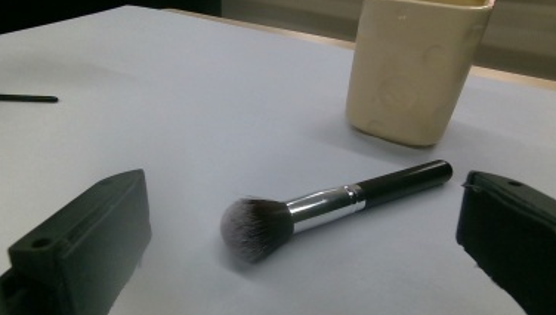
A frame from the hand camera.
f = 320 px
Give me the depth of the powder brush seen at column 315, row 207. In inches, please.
It's 7.4 in away.
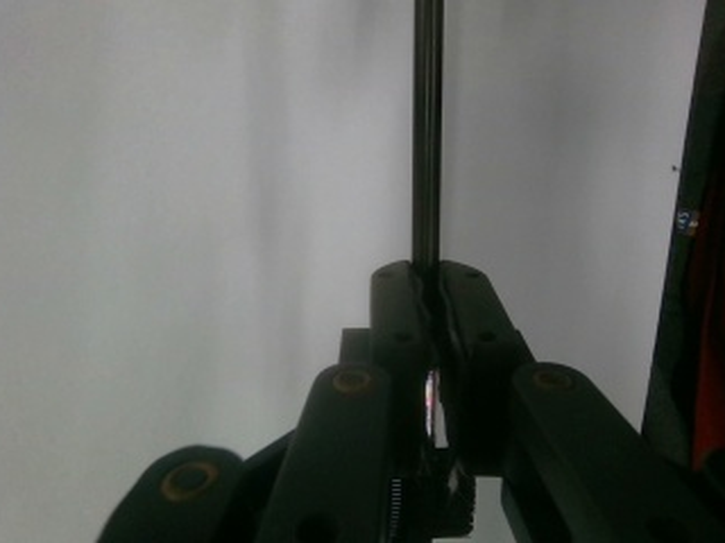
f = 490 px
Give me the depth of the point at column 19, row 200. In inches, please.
It's 6.0 in away.
